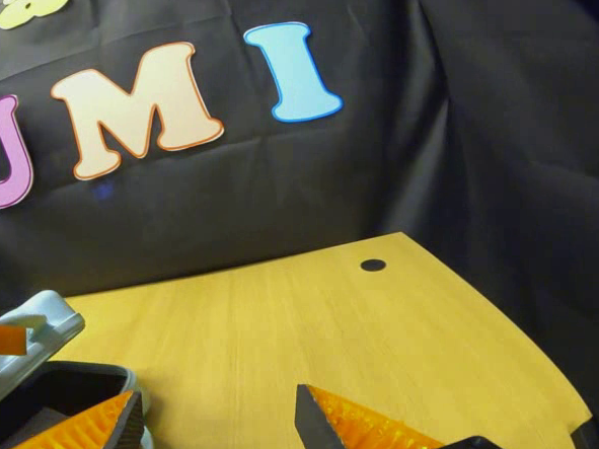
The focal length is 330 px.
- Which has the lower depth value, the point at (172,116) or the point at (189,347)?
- the point at (189,347)
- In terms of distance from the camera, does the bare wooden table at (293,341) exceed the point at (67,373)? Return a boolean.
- true
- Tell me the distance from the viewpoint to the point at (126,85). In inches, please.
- 24.3 inches
